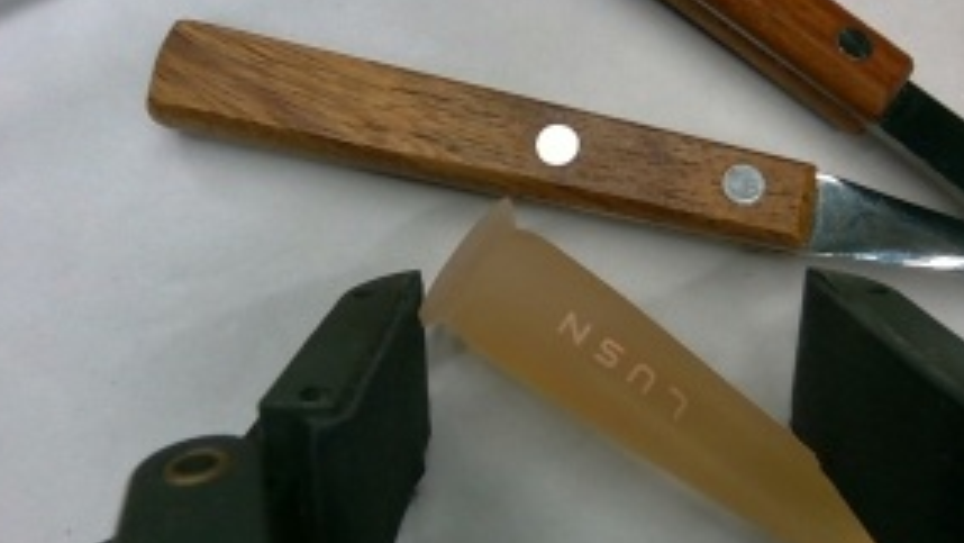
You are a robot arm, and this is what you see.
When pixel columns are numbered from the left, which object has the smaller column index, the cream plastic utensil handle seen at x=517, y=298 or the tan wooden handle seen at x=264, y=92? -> the tan wooden handle
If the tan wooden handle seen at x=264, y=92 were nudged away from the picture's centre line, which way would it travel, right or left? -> left
